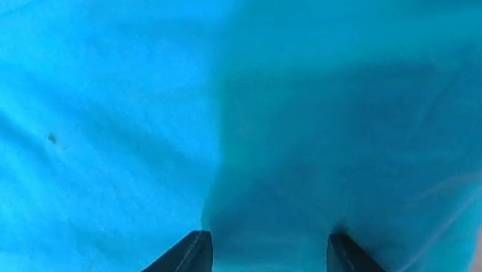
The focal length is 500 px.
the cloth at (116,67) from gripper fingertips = 0.067 m
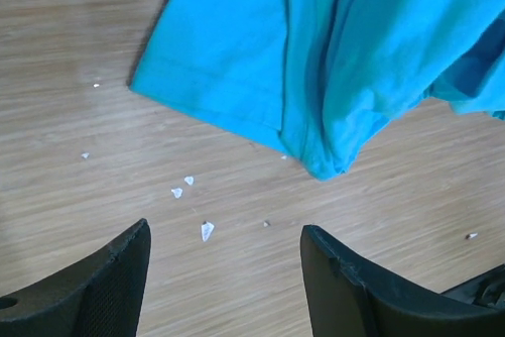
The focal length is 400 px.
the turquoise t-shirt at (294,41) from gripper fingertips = 0.117 m
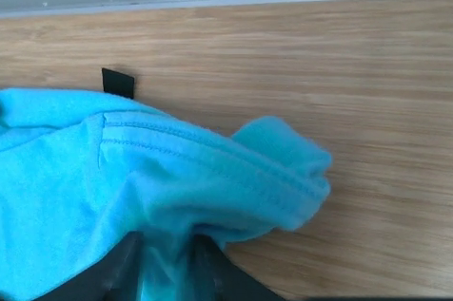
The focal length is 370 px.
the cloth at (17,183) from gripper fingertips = 0.085 m
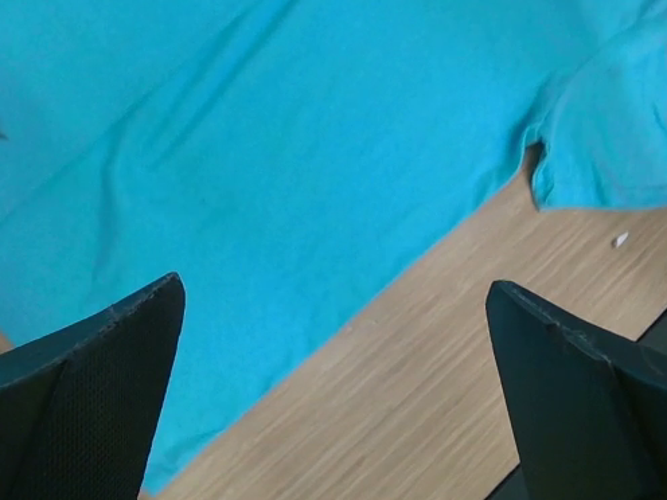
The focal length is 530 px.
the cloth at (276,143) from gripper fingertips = 0.234 m
